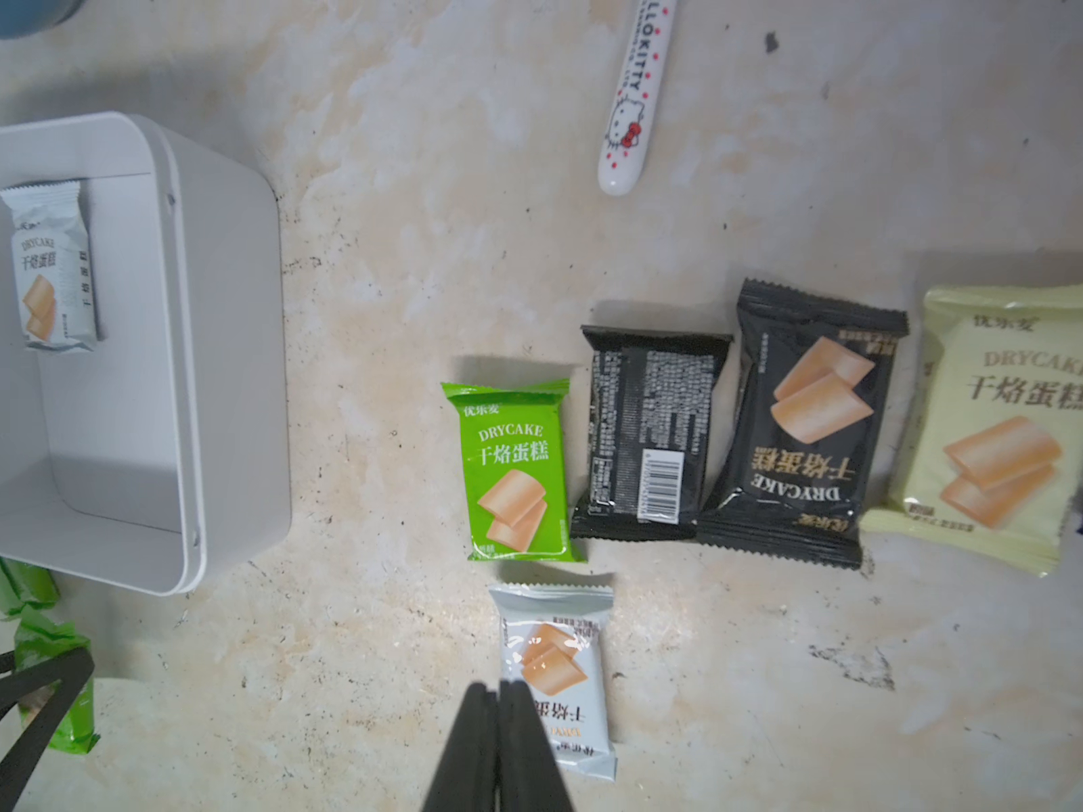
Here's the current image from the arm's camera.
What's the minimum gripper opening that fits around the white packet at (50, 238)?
I'd estimate 4.2 centimeters.
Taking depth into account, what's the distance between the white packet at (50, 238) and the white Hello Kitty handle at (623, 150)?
Approximately 28.9 centimeters.
